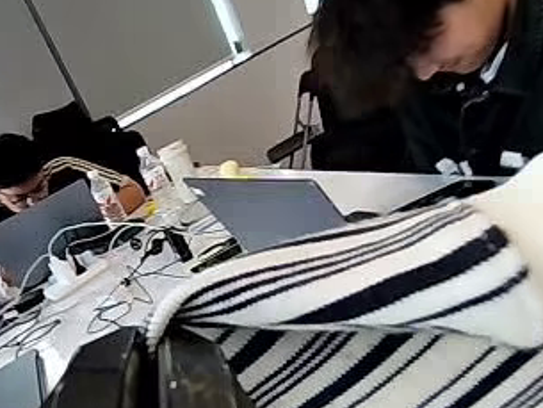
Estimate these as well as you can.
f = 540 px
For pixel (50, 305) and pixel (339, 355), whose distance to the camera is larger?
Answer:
Pixel (50, 305) is farther.
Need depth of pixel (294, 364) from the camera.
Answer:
Pixel (294, 364) sits about 0.104 m away.
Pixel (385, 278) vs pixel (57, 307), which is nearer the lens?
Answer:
Closer: pixel (385, 278)
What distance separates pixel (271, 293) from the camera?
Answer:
That's 0.090 m.
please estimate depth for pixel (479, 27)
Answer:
About 0.812 m from the camera.
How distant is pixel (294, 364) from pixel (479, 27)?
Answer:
Estimated: 0.789 m.
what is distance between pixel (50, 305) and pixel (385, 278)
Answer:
I get 1.352 m.
